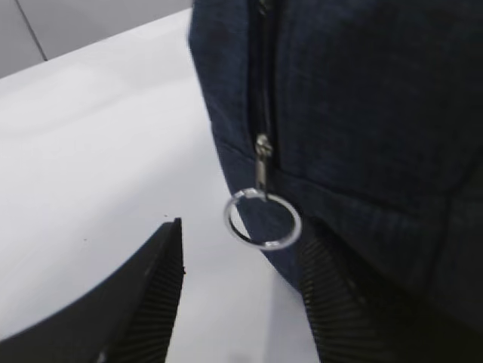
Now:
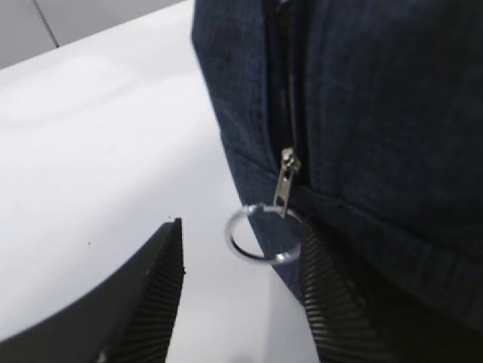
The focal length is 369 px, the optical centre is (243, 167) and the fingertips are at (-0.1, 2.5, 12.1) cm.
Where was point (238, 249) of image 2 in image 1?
[237, 233]
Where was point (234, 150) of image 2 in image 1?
[221, 138]
